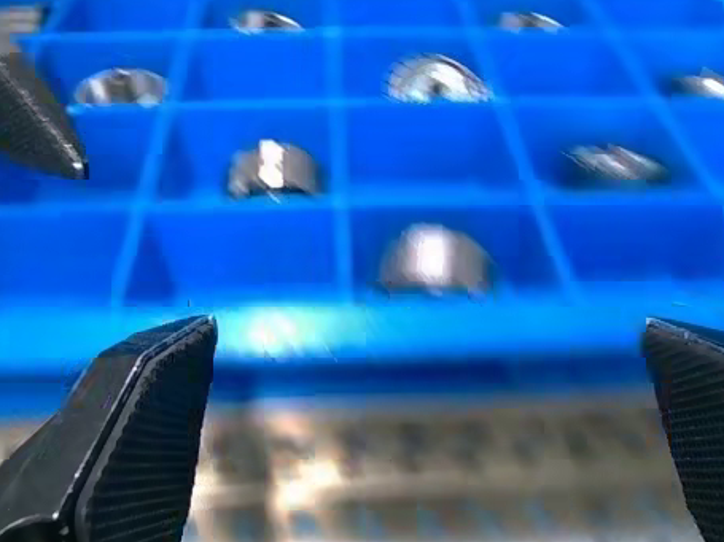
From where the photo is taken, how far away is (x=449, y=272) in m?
0.15

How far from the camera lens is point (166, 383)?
0.08 metres

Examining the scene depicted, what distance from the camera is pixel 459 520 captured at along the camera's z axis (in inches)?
5.80

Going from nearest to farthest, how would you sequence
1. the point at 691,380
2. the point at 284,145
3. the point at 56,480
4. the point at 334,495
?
1. the point at 56,480
2. the point at 691,380
3. the point at 334,495
4. the point at 284,145

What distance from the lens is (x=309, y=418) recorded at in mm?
131

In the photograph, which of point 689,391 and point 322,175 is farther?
point 322,175

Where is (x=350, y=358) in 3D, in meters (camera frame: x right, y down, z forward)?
(-0.002, 0.016, 0.111)

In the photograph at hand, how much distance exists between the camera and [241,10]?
9.73 inches

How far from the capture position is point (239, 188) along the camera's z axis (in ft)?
0.58

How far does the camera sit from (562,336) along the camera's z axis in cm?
11.5

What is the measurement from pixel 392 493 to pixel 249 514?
0.03 m

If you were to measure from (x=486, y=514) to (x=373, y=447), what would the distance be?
35 millimetres

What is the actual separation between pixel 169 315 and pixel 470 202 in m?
0.08

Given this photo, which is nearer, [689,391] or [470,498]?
[689,391]

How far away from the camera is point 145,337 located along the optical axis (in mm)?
88

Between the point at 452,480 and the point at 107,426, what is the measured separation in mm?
104

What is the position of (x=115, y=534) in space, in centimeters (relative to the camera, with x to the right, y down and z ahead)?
(-2.6, 2.7, 6.3)

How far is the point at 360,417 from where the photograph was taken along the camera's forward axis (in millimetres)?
132

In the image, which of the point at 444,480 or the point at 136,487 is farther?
the point at 444,480

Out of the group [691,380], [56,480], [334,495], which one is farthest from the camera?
[334,495]

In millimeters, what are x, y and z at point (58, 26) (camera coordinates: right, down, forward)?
(-111, -90, 227)

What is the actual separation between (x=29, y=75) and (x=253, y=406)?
8.8cm

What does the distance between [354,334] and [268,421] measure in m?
0.03
